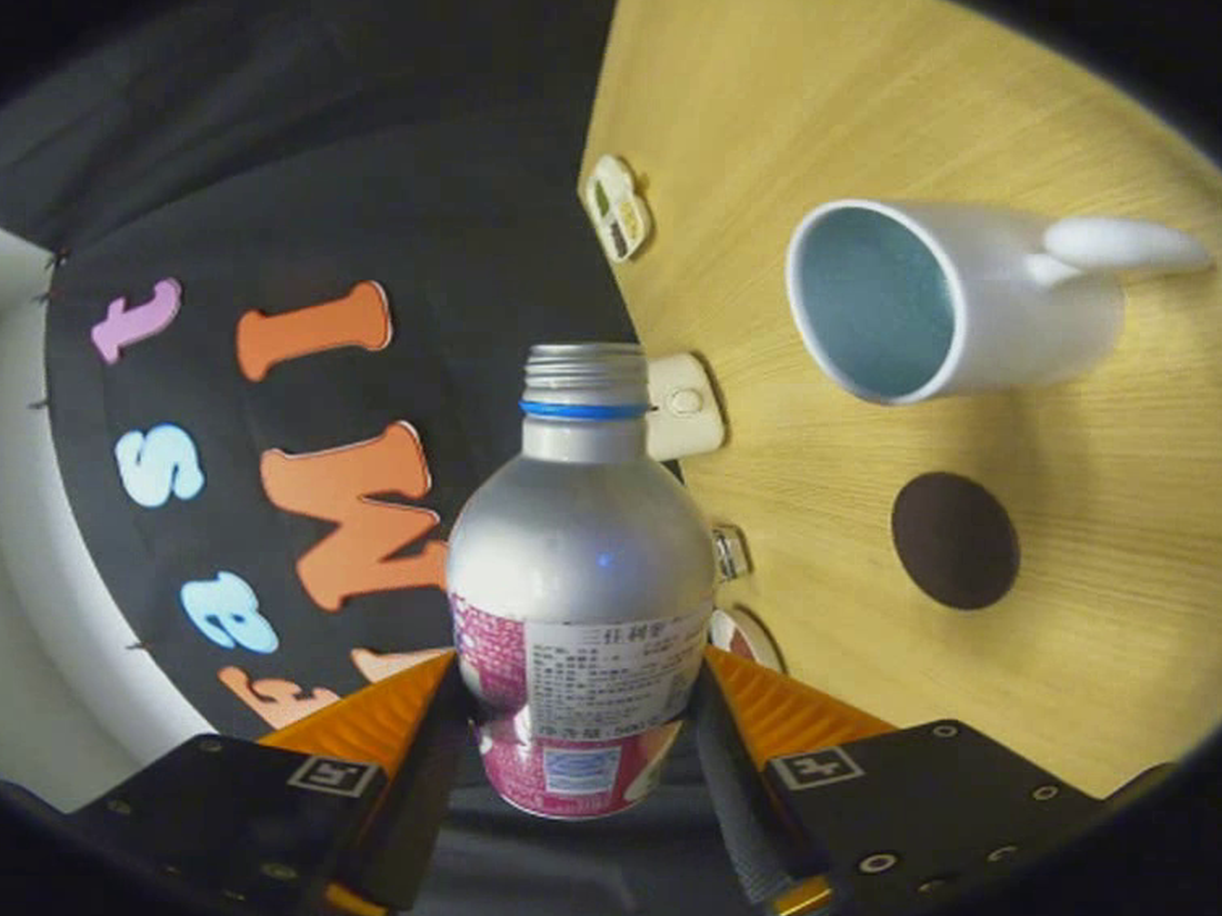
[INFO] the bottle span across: 2.3 in
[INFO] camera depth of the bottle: 3.9 in
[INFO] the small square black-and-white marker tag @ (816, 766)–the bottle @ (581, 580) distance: 2.4 in
